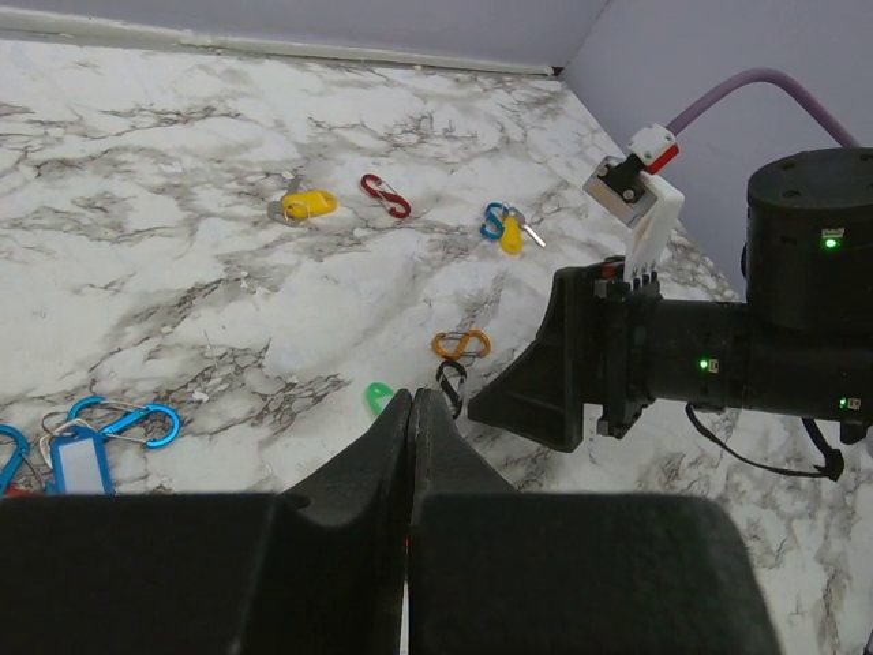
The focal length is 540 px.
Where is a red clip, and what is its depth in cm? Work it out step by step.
Pixel: (371, 183)
Opposite edges: (363, 176), (407, 214)
Size in the image = √((407 − 363)² + (214 − 176)²) = 58 px
True size ≈ 5.1 cm
Depth = focal length × true size ÷ size in the image = 540 × 5.1 ÷ 58 = 47.5 cm
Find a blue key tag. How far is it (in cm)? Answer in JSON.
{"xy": [79, 463], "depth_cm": 25.5}
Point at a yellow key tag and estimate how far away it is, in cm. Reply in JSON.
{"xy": [510, 242], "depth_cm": 50.7}
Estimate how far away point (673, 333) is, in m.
0.28
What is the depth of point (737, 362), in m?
0.26
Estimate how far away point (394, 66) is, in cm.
60.5
